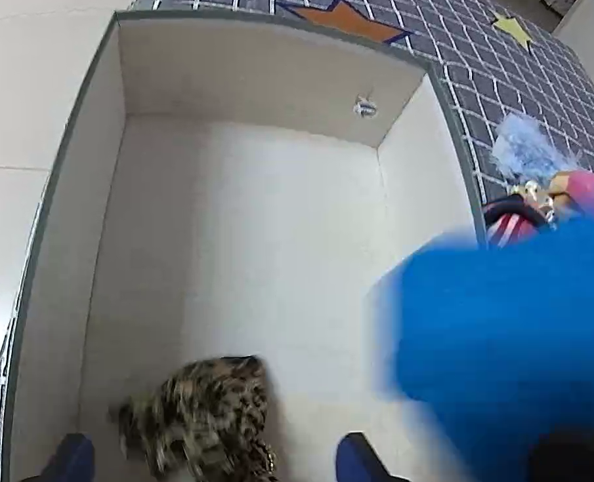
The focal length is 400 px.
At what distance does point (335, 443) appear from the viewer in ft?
0.708

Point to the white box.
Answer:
(67, 254)

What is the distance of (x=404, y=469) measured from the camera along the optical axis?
8.34 inches

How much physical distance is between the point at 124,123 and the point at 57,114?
2.819 feet

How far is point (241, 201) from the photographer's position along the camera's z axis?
267 mm

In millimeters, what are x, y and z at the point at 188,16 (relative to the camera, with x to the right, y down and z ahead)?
(-55, -139, 211)

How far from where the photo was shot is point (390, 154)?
301 mm

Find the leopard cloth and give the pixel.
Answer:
[216, 446]

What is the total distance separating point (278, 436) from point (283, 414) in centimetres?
1.3

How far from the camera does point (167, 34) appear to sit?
0.218m

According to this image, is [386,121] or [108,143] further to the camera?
[386,121]

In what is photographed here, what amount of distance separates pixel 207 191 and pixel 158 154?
45 millimetres

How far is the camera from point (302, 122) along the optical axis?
0.987ft

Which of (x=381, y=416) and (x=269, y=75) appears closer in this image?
(x=381, y=416)

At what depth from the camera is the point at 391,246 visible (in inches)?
11.19

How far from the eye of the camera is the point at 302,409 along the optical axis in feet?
0.721

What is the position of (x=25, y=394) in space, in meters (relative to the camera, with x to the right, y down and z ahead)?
(-0.096, 0.052, 0.112)

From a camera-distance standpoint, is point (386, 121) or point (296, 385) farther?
point (386, 121)

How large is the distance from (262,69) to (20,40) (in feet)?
4.327
